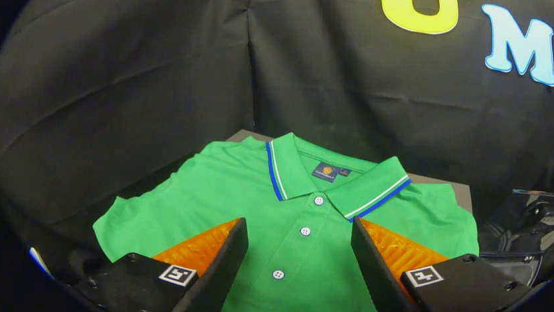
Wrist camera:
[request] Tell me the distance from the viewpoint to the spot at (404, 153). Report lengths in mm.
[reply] 785 millimetres.
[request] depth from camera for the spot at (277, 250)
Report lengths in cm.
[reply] 17.5 centimetres.
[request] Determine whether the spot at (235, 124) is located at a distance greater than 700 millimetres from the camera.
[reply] Yes.
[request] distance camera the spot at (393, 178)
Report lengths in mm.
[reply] 214 millimetres.
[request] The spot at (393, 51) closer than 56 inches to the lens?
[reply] Yes.
